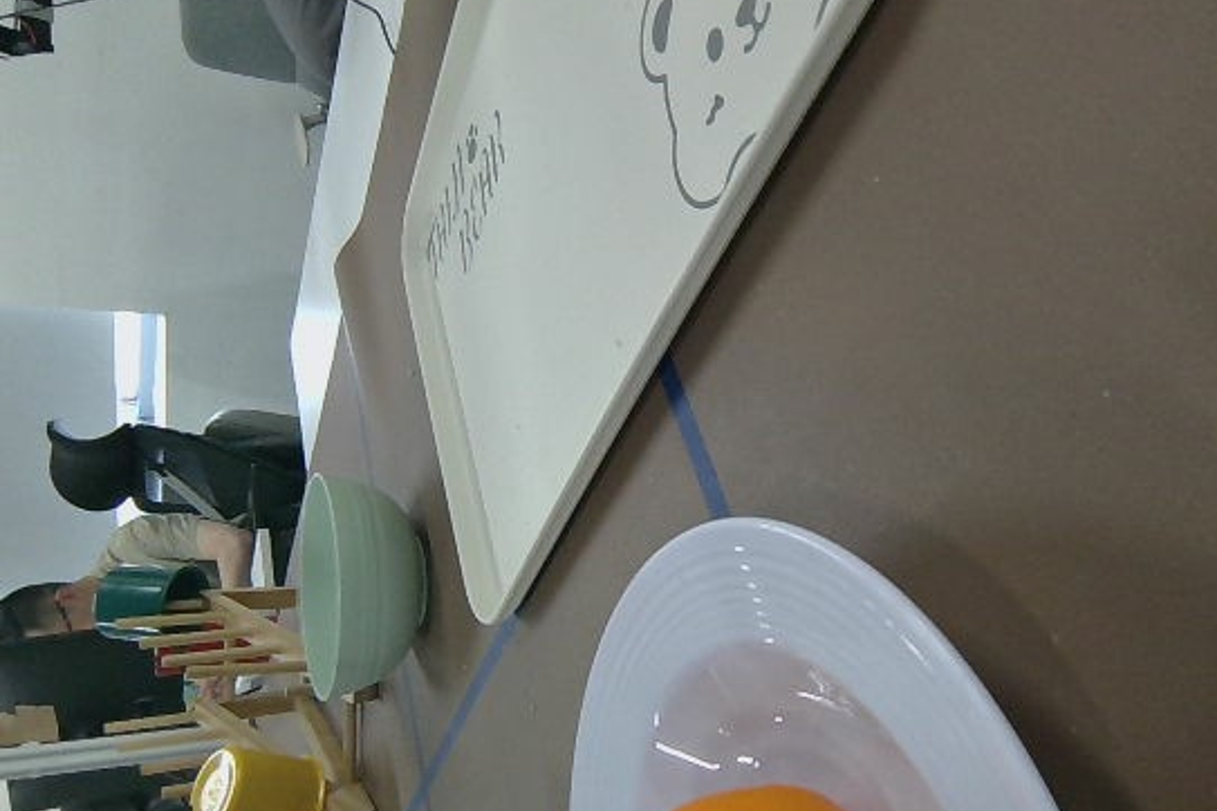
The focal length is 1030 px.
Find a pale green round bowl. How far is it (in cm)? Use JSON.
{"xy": [361, 552], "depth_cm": 57.2}
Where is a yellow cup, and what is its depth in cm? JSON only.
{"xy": [252, 794], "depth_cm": 72.9}
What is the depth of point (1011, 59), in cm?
21.2
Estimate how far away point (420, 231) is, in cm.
59.5
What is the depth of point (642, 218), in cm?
35.5
